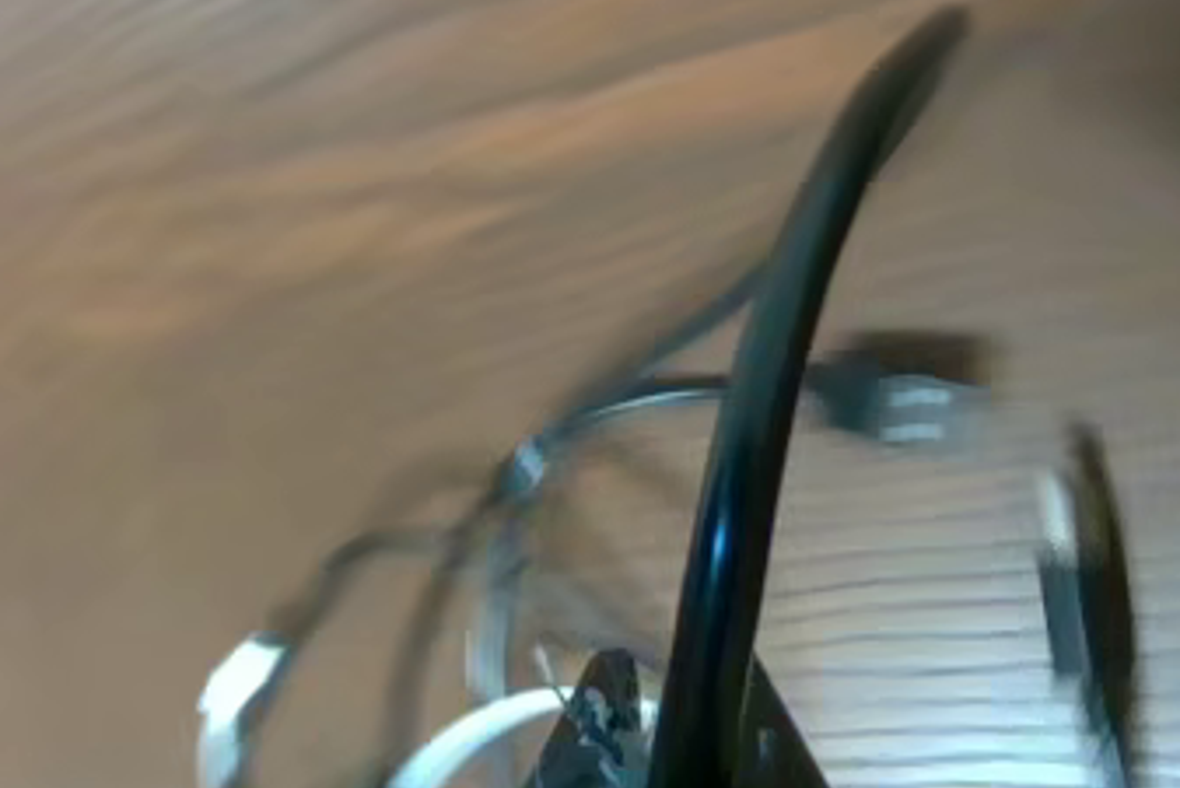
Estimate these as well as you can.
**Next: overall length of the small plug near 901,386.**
about 0.03 m

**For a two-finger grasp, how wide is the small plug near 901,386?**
about 0.02 m

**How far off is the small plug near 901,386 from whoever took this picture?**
about 0.20 m

